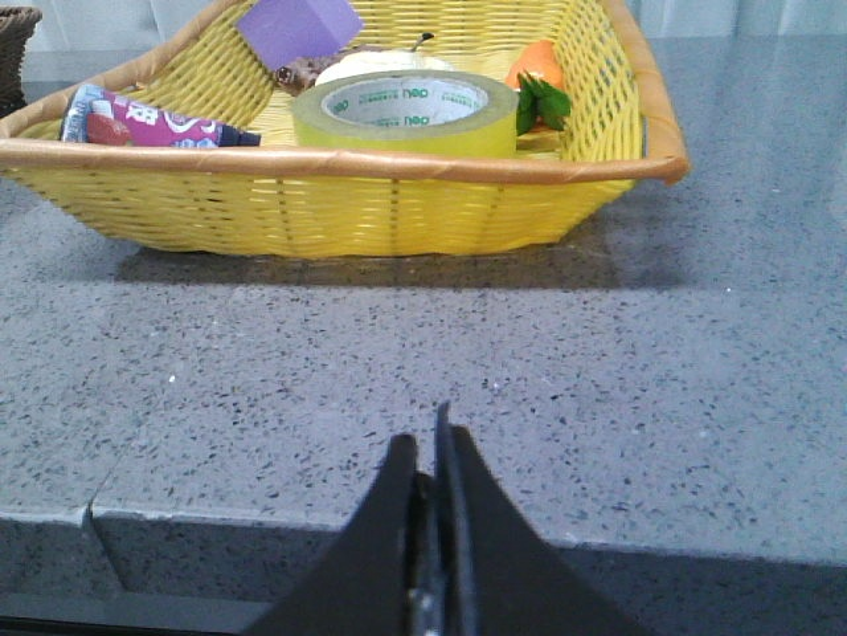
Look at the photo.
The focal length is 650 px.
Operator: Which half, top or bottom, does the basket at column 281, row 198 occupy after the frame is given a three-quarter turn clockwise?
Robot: bottom
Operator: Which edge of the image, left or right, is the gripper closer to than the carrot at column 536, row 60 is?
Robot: left
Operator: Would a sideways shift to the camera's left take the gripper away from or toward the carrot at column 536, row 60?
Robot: away from
